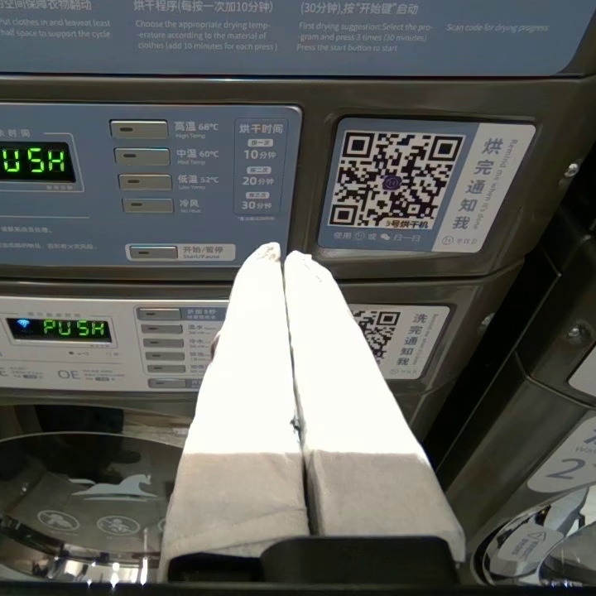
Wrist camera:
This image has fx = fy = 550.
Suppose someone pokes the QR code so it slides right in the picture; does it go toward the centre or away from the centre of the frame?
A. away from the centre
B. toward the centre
A.
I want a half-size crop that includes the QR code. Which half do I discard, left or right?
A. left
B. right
A.
